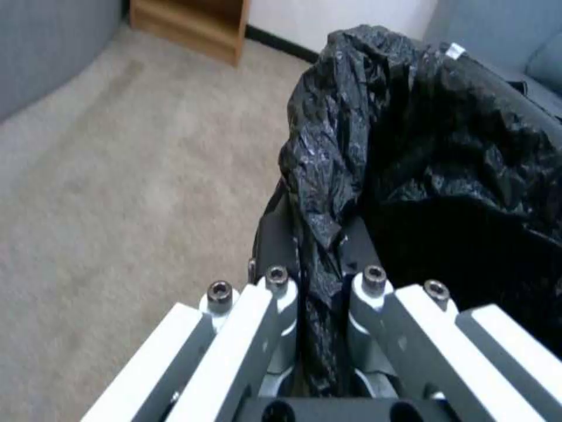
### So how far away from us is the surface at (290,27) in this picture? Report lengths in metres.
~1.361 m

### Estimate the true distance between the surface at (189,84) and the surface at (8,184). Report lengths in metres.
~0.543 m

### Taking depth into account, what's the distance between the surface at (212,271) and the surface at (237,27)? Report lengths in metres.
~0.948 m

### Tell me the distance from the viewpoint to the surface at (472,21). Report lengths in metres.
~1.199 m

### Report the depth value at the surface at (8,184). Report lengths in metres.
~0.497 m

### What's the camera depth reading for the surface at (15,43)? Report lengths in metres.
~0.569 m

### Which one is farther, camera-wise: the surface at (237,27) or the surface at (189,84)?
the surface at (237,27)

### Depth estimate for the surface at (212,271), please. Report lengths in metres.
~0.525 m

